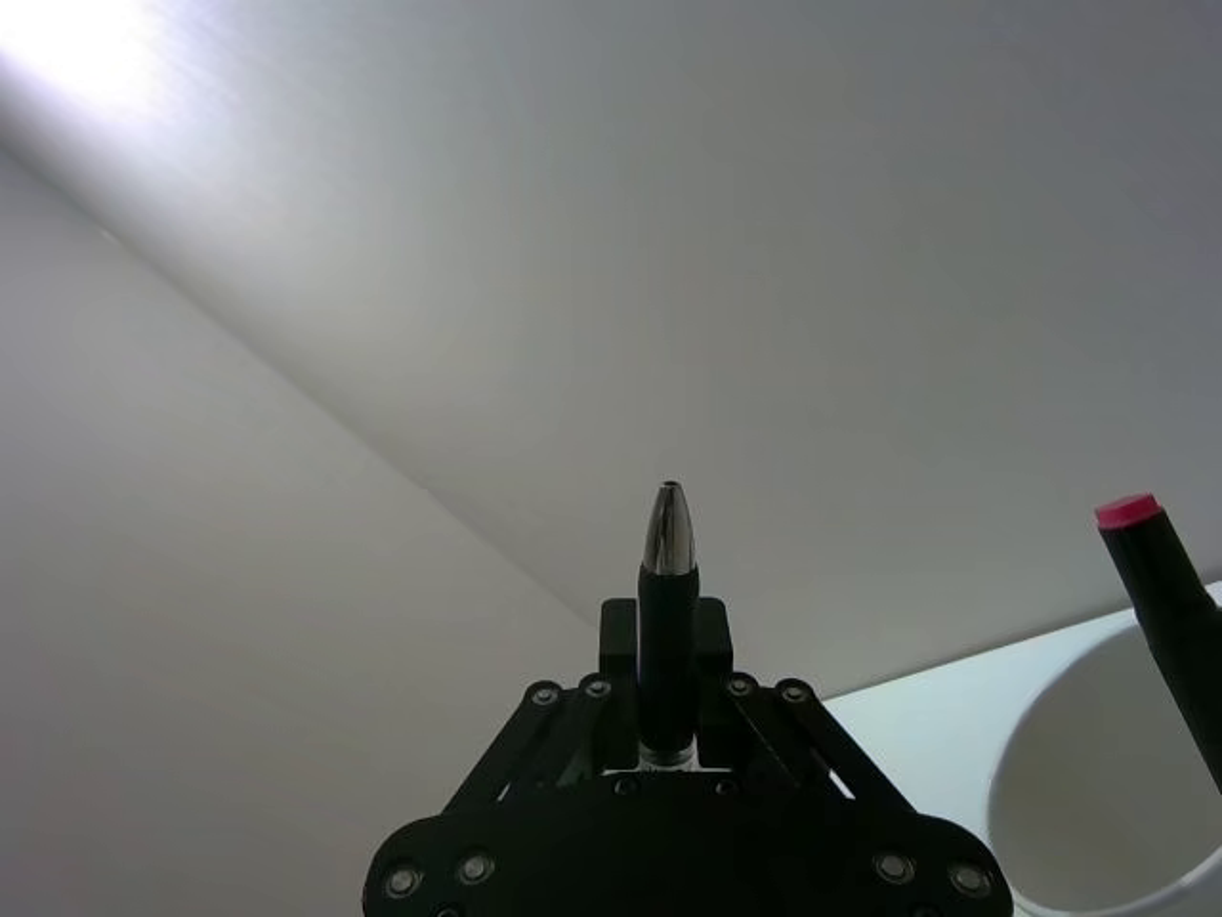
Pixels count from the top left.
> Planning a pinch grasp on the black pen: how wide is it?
Best guess: 1.2 cm.
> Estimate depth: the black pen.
About 14.8 cm.
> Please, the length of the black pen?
5.4 cm.
